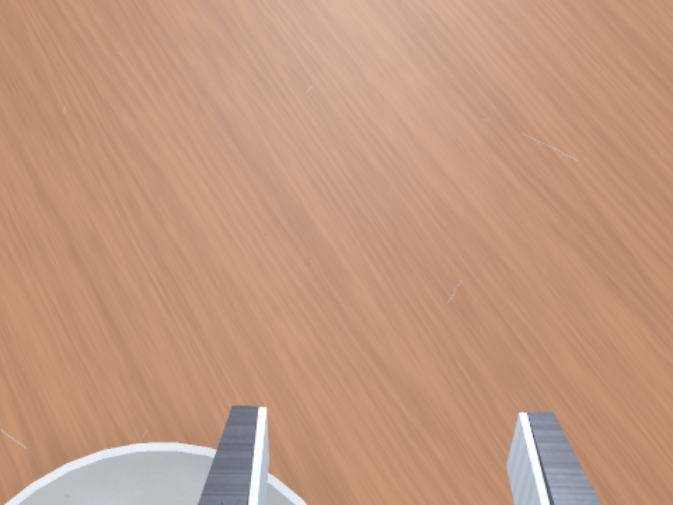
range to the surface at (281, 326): 347 mm
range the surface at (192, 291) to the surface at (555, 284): 170 mm
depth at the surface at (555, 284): 372 mm
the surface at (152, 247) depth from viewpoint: 357 mm
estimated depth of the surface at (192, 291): 350 mm
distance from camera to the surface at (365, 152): 395 mm
